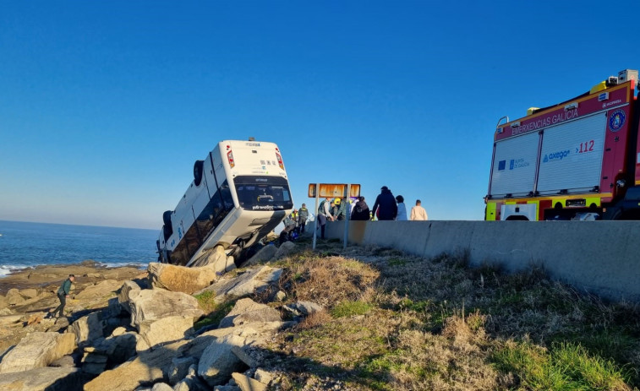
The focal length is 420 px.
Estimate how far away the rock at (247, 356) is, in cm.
473.8
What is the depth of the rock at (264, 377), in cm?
418.8
